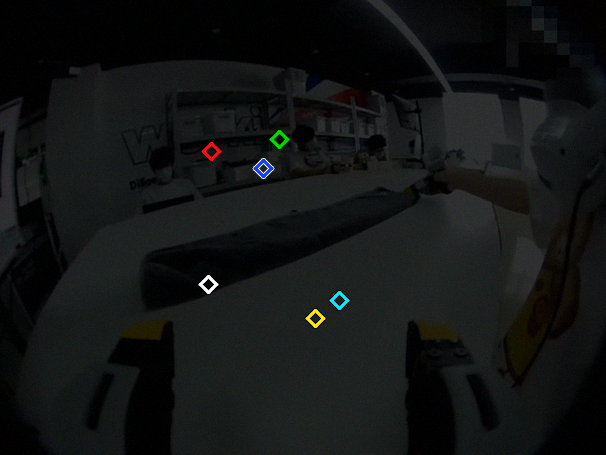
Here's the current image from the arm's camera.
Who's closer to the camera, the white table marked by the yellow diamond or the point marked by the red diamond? white table marked by the yellow diamond
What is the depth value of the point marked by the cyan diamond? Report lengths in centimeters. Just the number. 22.5
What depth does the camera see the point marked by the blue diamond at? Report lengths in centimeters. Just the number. 255.0
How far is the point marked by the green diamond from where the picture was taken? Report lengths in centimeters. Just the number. 304.8
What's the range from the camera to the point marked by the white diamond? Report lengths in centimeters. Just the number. 26.0
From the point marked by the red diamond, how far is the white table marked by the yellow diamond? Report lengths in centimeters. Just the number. 272.8
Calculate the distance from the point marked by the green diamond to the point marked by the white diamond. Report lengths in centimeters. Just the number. 312.6
